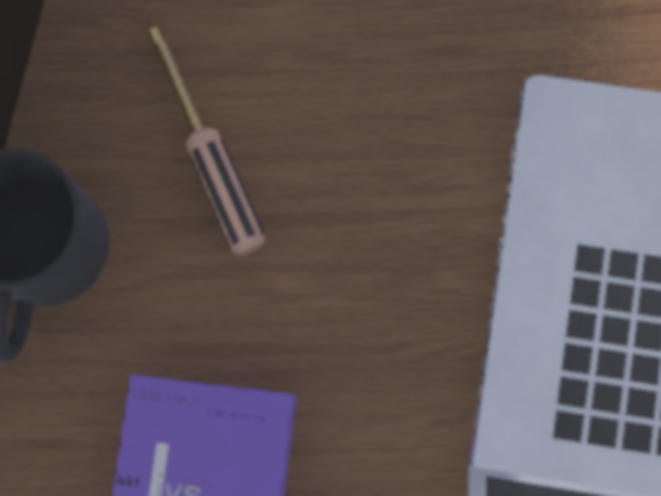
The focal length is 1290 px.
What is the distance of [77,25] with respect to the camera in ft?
2.576

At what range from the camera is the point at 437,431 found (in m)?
0.735

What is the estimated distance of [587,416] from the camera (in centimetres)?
72.1

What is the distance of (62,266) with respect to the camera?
0.688 metres

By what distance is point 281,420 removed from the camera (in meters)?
0.711
